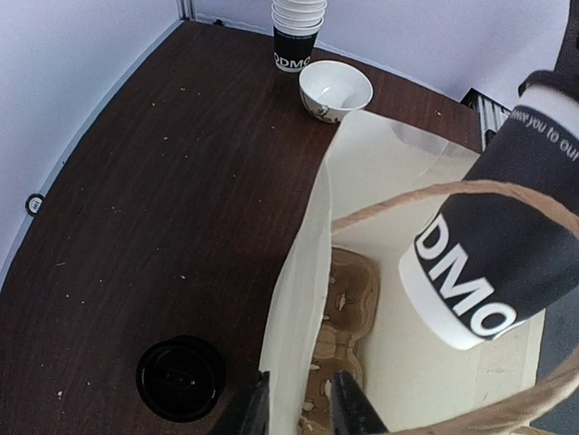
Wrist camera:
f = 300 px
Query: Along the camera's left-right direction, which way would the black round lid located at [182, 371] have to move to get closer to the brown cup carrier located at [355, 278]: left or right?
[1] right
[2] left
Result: 1
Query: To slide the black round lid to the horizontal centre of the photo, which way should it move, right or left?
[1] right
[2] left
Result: 1
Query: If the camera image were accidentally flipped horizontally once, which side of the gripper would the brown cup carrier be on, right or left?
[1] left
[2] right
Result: 1
